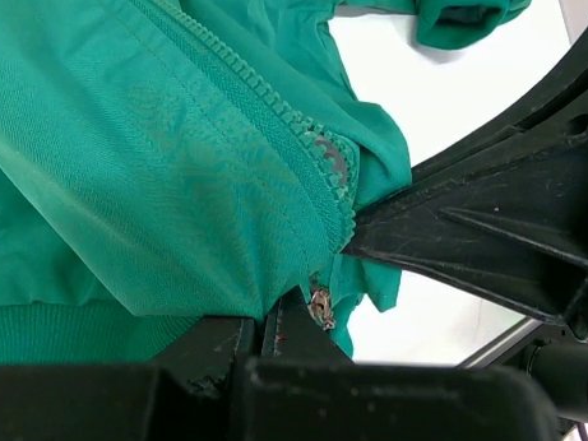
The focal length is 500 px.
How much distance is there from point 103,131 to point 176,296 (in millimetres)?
43

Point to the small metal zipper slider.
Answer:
[323, 306]

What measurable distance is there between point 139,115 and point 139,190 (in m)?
0.02

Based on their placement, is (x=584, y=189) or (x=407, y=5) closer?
(x=584, y=189)

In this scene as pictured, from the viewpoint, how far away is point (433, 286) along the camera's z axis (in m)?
0.41

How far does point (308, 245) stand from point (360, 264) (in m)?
0.07

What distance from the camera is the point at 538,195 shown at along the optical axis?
153 millimetres

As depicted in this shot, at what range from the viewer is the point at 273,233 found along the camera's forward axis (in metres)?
0.12

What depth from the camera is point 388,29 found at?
40.5 cm

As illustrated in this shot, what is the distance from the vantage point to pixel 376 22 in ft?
1.31

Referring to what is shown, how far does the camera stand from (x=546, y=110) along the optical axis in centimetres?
15.4

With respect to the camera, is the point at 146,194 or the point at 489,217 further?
the point at 489,217

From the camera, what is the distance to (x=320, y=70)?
1.073ft

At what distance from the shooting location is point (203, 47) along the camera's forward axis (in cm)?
12.9

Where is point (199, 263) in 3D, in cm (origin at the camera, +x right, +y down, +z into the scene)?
(-2.1, 1.0, 11.2)

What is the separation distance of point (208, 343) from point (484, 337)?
0.39m

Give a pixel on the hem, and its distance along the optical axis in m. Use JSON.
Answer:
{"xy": [72, 333], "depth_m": 0.161}

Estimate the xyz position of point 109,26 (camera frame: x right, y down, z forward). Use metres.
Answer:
(-0.048, -0.050, 0.129)

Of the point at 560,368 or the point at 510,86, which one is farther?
the point at 510,86
